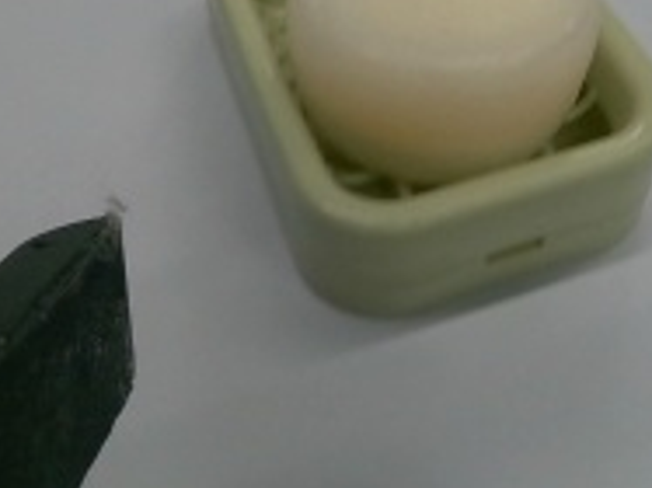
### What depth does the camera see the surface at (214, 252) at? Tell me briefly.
18.4 centimeters, roughly.

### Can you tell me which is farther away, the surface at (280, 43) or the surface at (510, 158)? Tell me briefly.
The surface at (280, 43) is farther.

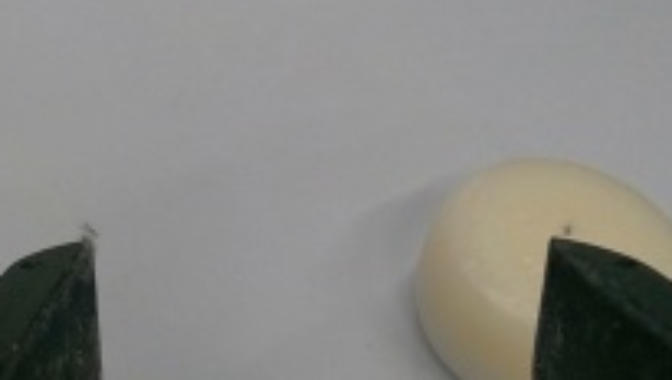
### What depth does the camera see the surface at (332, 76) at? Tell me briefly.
27.0 centimeters, roughly.

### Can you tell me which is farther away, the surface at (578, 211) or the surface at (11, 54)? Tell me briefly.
The surface at (11, 54) is farther.

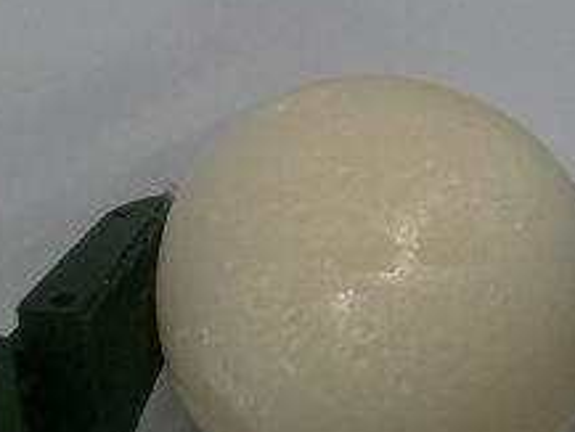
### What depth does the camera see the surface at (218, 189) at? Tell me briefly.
8.0 centimeters, roughly.

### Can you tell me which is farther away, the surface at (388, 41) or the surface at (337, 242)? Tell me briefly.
The surface at (388, 41) is farther.

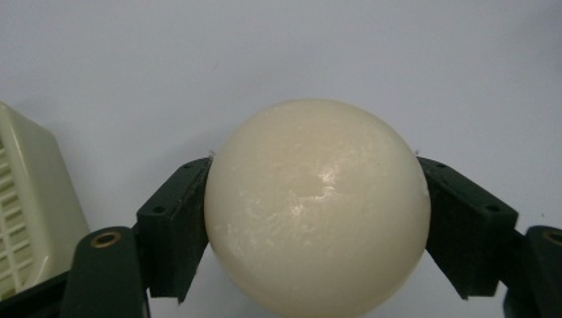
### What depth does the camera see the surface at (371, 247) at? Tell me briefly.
6.8 centimeters, roughly.

